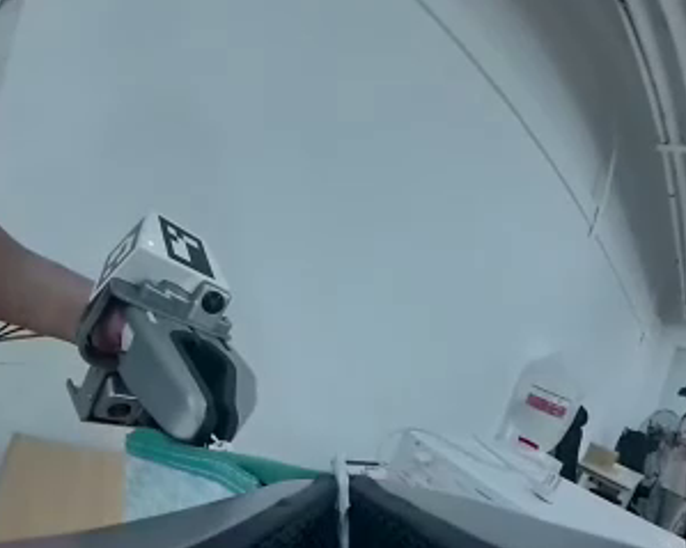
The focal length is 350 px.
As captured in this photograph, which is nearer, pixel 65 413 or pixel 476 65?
pixel 65 413

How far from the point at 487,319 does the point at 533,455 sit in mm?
732

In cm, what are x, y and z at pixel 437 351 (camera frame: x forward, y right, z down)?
(120.0, 34.0, 27.8)

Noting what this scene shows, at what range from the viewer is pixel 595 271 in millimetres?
1925

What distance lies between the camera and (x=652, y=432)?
10.198 ft

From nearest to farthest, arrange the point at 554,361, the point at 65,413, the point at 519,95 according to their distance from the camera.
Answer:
the point at 65,413
the point at 519,95
the point at 554,361

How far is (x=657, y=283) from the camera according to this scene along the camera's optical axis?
9.600 feet

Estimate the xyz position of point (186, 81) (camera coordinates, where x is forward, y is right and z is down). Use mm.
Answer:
(673, -334, -422)

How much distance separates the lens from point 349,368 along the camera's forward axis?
1.000 meters

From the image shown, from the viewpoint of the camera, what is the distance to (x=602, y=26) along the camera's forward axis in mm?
1645

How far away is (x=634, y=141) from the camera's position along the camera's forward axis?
205.6cm

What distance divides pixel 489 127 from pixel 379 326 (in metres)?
0.850

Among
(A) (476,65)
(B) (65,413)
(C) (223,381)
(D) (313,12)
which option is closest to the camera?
(C) (223,381)

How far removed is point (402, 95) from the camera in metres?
0.979

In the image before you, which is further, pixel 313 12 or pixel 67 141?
pixel 313 12

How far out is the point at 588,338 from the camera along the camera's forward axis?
6.638 ft

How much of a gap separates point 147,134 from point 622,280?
3.023 metres

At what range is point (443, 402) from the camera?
1.267m

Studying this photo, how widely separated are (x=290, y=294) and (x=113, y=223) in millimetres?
439

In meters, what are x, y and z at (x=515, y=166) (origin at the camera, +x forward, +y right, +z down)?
(1.310, 0.695, -0.448)

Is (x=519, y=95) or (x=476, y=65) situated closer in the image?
(x=476, y=65)

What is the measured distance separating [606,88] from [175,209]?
8.170ft

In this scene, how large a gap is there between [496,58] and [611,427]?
3681 millimetres
